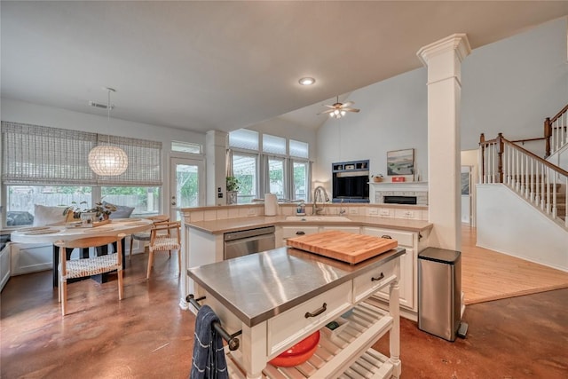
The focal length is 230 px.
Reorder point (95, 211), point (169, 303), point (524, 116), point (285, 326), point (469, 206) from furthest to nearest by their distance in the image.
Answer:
point (469, 206)
point (524, 116)
point (95, 211)
point (169, 303)
point (285, 326)

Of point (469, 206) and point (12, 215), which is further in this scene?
point (469, 206)

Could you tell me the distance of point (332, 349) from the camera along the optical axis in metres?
1.12

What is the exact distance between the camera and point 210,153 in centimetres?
527

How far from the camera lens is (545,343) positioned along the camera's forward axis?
1.77m

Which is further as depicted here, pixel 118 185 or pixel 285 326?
pixel 118 185

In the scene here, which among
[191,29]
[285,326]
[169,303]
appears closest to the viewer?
[285,326]

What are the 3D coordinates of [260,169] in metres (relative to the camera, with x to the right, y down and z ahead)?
(-0.69, -0.60, 6.78)

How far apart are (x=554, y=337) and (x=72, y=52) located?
4.84m

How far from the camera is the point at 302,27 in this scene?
1847mm

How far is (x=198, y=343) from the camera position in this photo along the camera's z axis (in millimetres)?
778

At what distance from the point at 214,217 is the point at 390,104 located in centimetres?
643

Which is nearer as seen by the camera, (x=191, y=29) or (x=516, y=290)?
(x=191, y=29)

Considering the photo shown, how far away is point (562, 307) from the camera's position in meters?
2.27

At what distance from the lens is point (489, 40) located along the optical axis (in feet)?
6.83

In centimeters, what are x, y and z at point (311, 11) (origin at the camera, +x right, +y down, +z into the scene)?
(20, -130, 168)

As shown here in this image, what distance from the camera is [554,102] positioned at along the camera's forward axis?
477cm

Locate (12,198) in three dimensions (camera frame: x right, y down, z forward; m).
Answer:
(-3.97, 0.13, 3.37)

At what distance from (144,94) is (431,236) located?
3.86 meters

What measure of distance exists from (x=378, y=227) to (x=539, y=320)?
1.63 meters

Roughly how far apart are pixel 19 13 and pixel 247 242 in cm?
243

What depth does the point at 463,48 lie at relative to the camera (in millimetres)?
2092

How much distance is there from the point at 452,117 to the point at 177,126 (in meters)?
4.62
